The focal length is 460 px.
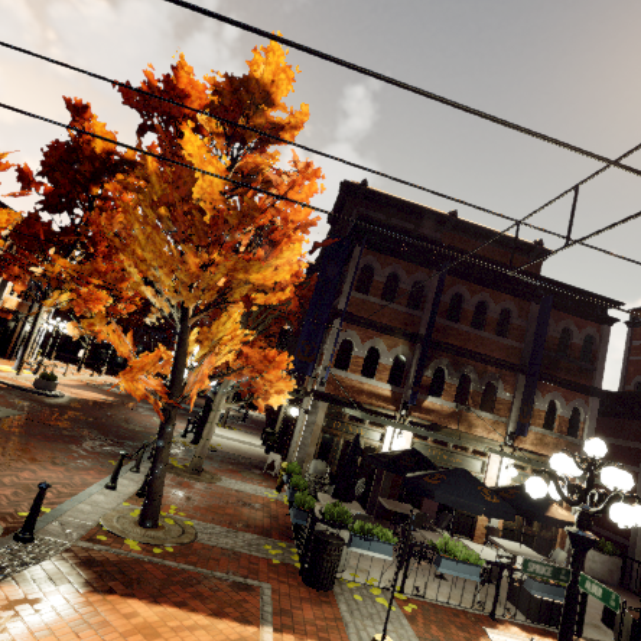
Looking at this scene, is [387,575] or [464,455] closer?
[387,575]

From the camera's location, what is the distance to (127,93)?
9.62 metres

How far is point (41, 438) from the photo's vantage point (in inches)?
579

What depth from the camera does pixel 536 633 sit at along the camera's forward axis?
30.3 feet

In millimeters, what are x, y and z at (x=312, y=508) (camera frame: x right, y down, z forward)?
(-139, 3945, 9855)

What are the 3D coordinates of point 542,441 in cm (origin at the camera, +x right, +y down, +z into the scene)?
(805, 434, 1642)

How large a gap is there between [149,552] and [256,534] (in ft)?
9.39

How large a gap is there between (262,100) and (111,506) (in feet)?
30.8

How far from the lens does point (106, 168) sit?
28.1 m

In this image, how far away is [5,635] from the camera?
17.8 ft

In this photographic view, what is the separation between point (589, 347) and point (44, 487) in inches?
697

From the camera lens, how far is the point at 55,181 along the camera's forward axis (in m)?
28.4

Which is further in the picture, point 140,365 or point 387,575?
point 387,575

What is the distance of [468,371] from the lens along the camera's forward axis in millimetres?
16398

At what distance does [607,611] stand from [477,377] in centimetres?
756

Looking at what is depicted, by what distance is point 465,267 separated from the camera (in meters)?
16.9

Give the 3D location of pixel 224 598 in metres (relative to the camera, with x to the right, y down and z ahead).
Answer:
(-1.45, 4.26, 7.32)

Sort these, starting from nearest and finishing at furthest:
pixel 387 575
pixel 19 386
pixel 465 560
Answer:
pixel 465 560 < pixel 387 575 < pixel 19 386

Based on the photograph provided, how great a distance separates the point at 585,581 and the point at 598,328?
14716 millimetres

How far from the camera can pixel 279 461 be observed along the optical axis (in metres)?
18.0

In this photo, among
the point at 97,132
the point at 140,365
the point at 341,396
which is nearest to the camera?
the point at 140,365

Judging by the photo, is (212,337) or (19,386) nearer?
(212,337)

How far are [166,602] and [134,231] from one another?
20.4ft
